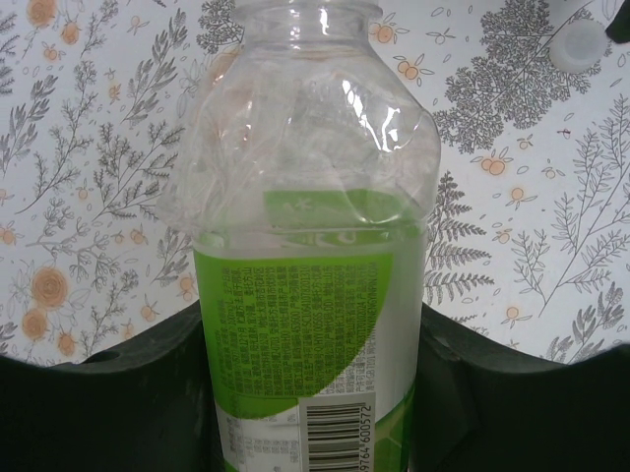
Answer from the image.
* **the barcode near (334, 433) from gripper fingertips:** 6.9 cm
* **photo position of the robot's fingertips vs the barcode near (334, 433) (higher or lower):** higher
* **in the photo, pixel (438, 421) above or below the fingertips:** below
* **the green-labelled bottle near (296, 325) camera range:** 7.8 cm
